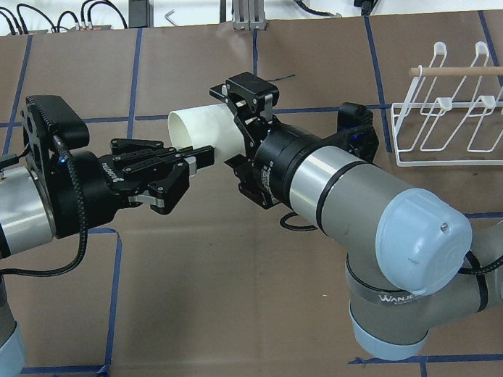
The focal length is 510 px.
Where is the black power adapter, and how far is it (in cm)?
(139, 7), 121.6 cm
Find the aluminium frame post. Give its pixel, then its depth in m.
(248, 11), 1.027 m
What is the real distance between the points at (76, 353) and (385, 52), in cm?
81.8
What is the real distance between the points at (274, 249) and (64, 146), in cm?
50.9
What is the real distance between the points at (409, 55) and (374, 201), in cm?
73.7
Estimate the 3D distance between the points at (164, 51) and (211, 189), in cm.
35.4
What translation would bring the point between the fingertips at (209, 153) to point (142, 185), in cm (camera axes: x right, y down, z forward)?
-6.0, 4.2, -7.1
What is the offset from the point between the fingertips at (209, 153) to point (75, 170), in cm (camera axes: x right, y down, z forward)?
-11.6, 3.0, -9.7
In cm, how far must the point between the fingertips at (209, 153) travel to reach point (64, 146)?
19.0
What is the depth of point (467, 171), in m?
0.91
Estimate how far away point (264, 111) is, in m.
0.52
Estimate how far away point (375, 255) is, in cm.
40.4
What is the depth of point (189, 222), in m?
0.89
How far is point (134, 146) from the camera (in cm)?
54.7
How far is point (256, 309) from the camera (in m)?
0.82
